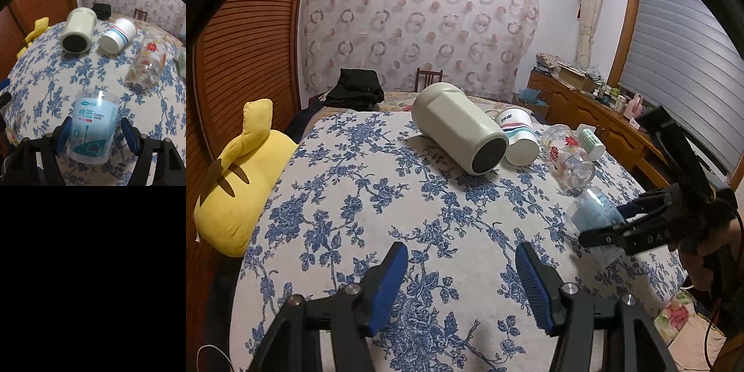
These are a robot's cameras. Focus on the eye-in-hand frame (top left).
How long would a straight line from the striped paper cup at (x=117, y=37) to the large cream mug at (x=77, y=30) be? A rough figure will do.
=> 0.08 m
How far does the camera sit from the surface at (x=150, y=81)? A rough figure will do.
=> 0.12 m
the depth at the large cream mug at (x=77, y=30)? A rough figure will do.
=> 0.13 m
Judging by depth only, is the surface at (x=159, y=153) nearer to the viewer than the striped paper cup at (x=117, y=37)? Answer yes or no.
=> yes
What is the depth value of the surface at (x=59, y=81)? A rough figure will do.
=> 0.17 m
